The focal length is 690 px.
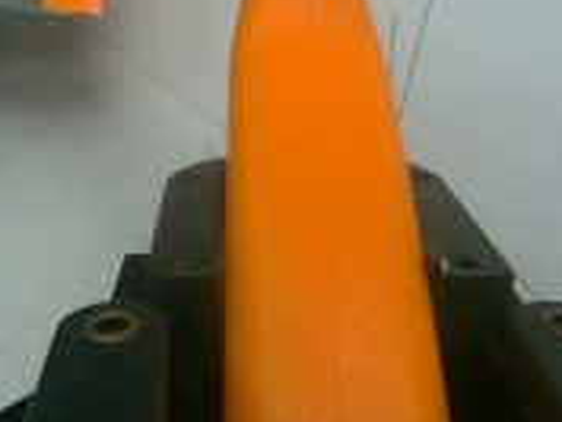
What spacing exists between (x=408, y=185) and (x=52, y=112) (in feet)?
0.565

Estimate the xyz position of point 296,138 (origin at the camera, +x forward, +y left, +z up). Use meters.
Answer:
(0.088, -0.002, 0.009)

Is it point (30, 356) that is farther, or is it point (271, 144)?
point (30, 356)

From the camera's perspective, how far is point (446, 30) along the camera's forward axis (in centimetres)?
22.9

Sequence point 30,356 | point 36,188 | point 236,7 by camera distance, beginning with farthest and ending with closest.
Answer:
1. point 236,7
2. point 36,188
3. point 30,356

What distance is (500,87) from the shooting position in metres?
0.214

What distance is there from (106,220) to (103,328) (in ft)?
0.439

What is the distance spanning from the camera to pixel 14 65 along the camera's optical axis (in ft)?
0.802

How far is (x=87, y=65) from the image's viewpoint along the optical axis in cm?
24.0

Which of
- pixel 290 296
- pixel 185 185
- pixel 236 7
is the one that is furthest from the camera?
pixel 236 7

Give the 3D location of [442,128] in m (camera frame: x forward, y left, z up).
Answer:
(0.207, -0.048, 0.025)

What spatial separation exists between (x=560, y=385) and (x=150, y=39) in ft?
0.681

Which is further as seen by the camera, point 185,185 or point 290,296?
point 185,185

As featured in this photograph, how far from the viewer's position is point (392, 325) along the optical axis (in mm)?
75

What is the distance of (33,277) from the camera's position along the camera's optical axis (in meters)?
0.194

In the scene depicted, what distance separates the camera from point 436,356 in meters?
0.075

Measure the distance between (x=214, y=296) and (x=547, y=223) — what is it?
13.4 cm

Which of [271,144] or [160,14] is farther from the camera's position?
[160,14]

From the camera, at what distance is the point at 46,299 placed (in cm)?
18.9

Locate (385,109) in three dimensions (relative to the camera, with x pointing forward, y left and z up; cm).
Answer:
(9.2, -1.4, 1.3)

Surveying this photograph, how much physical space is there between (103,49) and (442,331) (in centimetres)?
19.7

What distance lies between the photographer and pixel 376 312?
0.247 ft
